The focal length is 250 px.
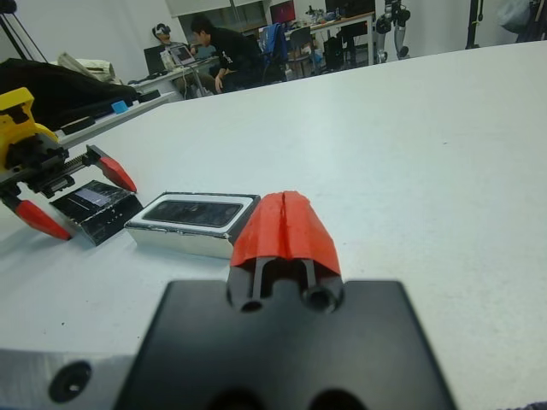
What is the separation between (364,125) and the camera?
32.6cm

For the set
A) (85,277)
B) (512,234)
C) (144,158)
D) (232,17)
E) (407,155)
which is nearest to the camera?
(512,234)

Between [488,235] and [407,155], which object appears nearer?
[488,235]

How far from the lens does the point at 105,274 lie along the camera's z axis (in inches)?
7.65

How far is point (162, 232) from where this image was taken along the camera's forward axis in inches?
7.46

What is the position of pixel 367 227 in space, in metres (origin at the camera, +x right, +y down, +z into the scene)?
(0.057, 0.004, 0.171)

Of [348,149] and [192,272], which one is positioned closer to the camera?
[192,272]

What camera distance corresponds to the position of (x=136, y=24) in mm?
2584

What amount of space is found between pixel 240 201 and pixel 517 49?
61.0 centimetres

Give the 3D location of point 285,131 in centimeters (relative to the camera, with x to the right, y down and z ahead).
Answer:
(0.6, -13.1, 37.5)

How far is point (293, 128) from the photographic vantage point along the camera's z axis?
382 millimetres

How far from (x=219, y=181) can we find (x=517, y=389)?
276 mm

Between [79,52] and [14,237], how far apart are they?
9.347ft

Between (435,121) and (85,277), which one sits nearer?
(85,277)

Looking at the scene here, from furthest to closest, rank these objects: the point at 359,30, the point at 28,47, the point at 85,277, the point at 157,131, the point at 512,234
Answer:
the point at 359,30, the point at 28,47, the point at 157,131, the point at 85,277, the point at 512,234

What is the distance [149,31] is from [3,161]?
3.347 m

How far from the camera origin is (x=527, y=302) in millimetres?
108

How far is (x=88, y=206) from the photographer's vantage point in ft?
0.802

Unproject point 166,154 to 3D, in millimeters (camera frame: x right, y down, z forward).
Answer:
(-192, -112, 425)

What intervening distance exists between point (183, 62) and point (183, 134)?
8.557ft

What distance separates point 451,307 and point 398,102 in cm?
34.1

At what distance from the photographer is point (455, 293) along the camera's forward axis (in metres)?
0.120

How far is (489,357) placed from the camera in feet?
0.312
